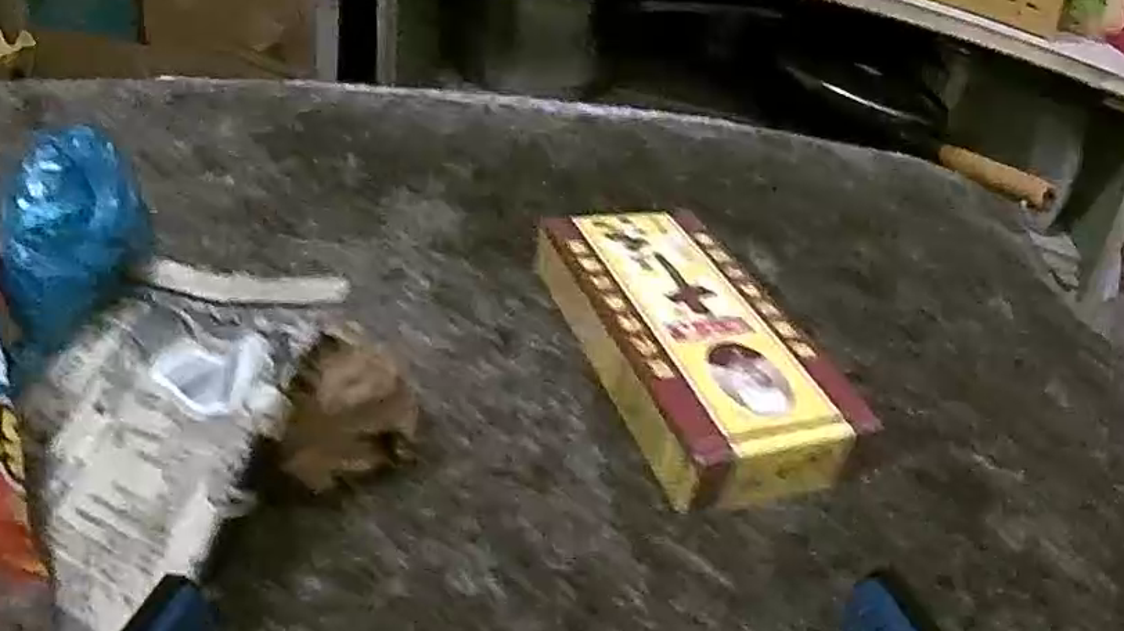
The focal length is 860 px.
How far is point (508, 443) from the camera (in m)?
0.228
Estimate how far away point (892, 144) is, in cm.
71.3
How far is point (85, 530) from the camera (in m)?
0.164
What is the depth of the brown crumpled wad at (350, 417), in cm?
20.8
